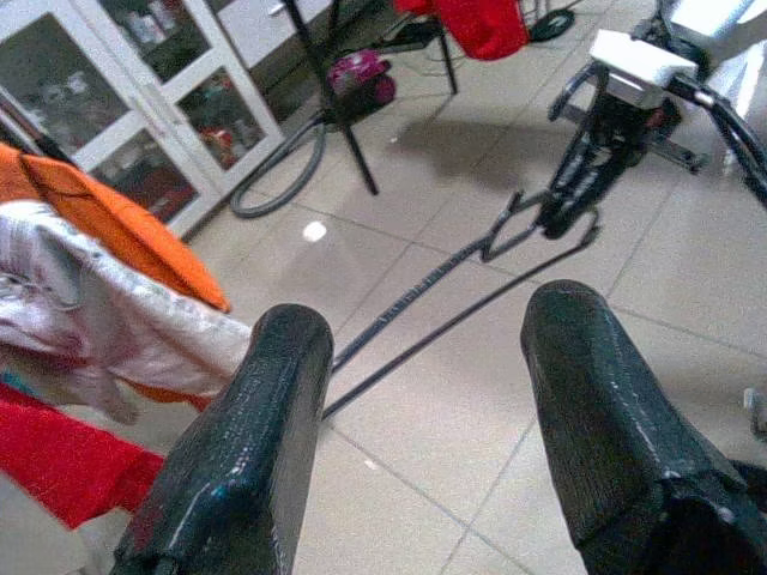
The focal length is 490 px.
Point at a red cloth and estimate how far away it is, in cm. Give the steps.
Position in the image: (73, 466)
Edges: (43, 505), (81, 423)
Size in pixels = sqrt((81 - 43)^2 + (505 - 423)^2) = 90 px
True size ≈ 9.4 cm
Depth = focal length * true size / size in pixels = 490 * 9.4 / 90 = 51.2 cm
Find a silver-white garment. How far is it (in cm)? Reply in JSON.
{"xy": [86, 322], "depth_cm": 67.9}
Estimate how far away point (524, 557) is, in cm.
83.7
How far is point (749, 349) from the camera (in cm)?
90.6
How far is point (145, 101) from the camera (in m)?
1.52
